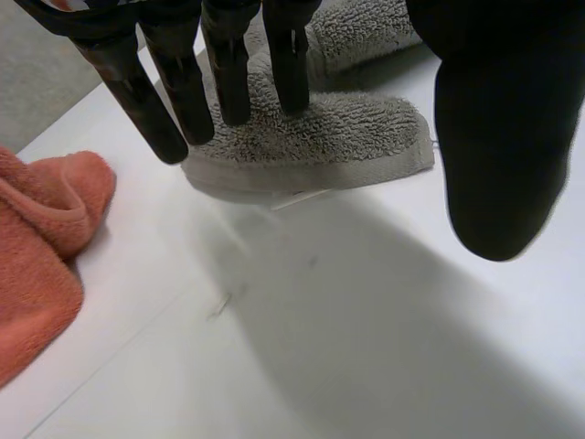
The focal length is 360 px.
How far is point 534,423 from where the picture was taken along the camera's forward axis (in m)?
0.108

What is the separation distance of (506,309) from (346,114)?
0.112 metres

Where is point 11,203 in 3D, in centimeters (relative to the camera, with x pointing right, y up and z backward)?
(-17.1, 1.2, -21.6)

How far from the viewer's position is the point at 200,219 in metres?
0.239

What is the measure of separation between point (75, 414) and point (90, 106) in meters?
0.489

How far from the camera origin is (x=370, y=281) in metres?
0.156

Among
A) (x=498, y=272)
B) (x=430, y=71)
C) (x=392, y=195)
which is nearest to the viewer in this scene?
(x=498, y=272)

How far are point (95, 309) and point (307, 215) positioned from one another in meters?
0.154

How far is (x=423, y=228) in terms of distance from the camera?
16.0 centimetres

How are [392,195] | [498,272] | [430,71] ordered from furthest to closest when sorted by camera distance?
[430,71] → [392,195] → [498,272]

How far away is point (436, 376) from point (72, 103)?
677 mm

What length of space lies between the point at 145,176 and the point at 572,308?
0.996 ft

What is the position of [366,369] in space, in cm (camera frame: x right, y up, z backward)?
(2.7, -5.6, -13.5)

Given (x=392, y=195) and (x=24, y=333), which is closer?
(x=392, y=195)

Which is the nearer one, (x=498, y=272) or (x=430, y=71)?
(x=498, y=272)

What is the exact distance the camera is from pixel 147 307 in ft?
0.692

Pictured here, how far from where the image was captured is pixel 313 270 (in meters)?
0.173

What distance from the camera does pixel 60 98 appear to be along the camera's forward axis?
0.581 metres

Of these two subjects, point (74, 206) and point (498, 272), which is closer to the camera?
point (498, 272)

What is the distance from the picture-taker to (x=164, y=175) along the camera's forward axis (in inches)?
11.76

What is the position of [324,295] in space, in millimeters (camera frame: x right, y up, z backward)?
(14, -33, -162)

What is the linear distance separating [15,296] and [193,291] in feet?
0.402

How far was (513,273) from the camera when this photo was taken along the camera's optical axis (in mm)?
133
